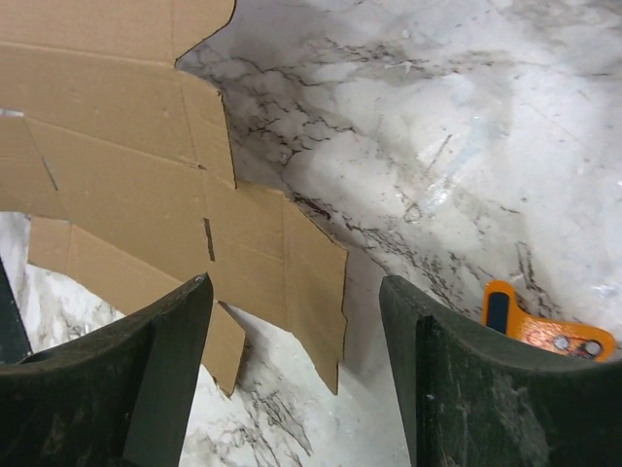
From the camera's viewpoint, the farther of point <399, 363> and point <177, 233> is point <177, 233>.
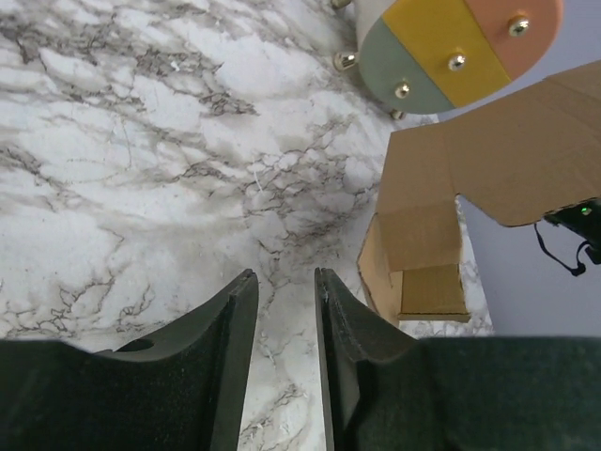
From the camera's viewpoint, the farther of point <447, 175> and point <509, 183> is point <447, 175>.
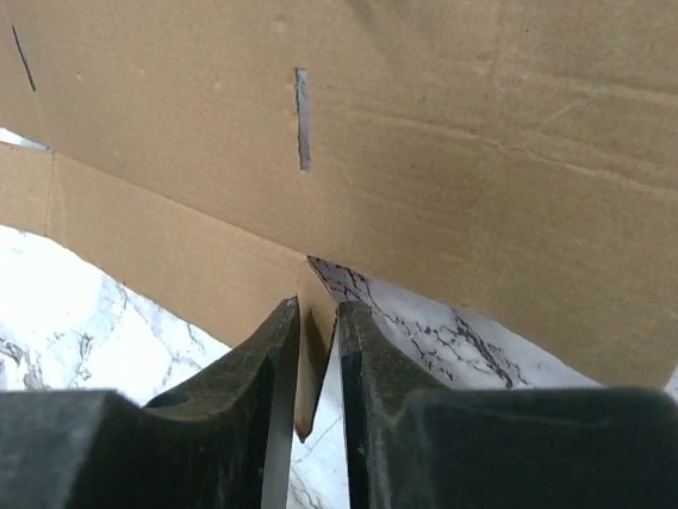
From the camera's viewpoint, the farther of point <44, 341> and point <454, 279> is point <44, 341>.
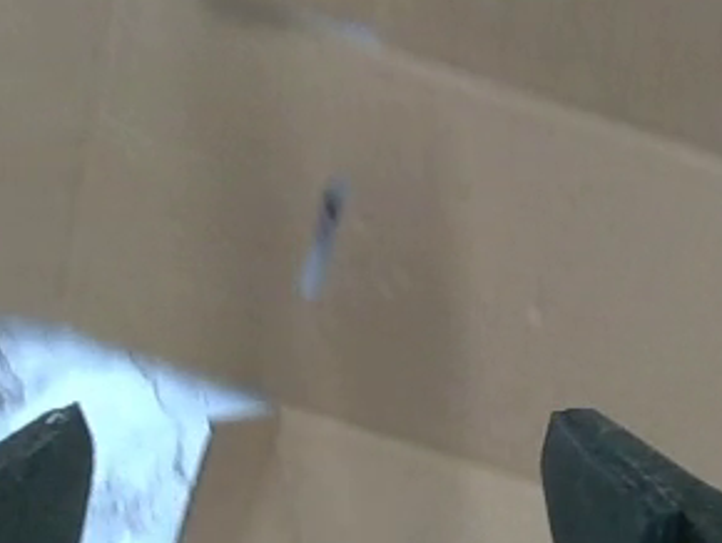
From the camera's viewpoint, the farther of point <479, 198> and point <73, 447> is point <479, 198>.
